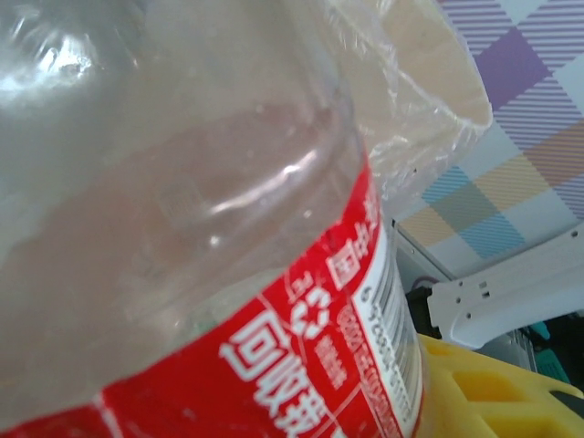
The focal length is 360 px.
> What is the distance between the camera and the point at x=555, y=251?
I'd estimate 11.9 inches.
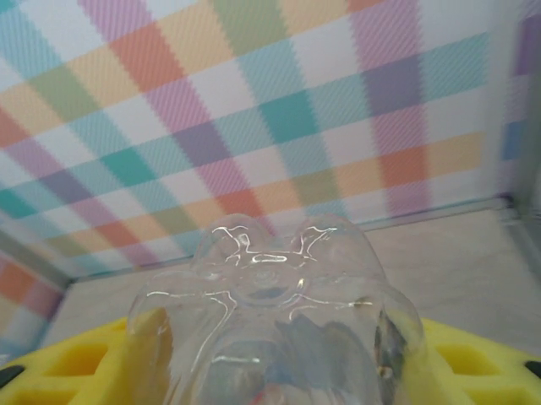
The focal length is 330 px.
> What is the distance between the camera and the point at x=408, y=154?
I'd estimate 24.3 inches.
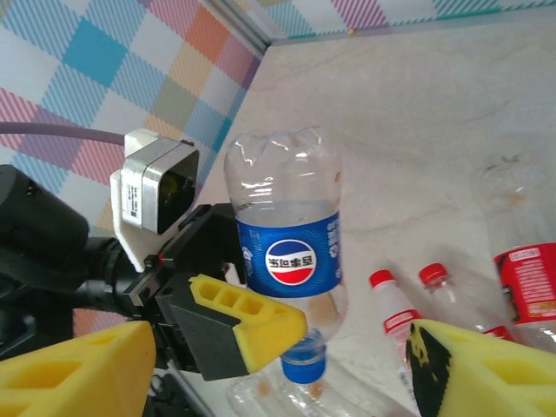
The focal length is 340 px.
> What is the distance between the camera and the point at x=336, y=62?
I'd estimate 25.1 inches.
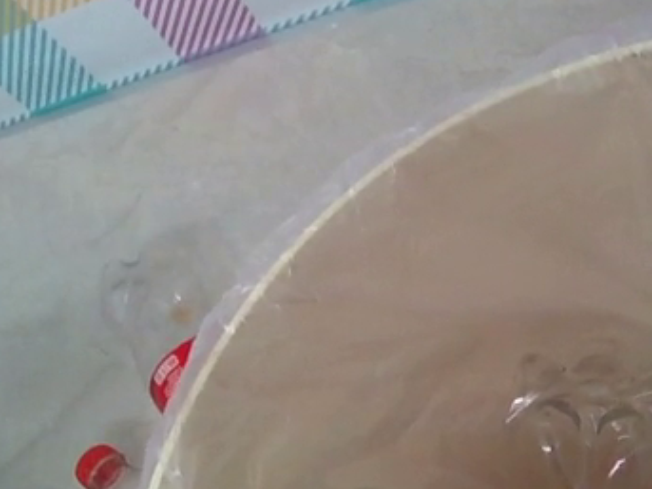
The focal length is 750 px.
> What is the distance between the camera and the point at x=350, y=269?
I'd estimate 7.7 inches.
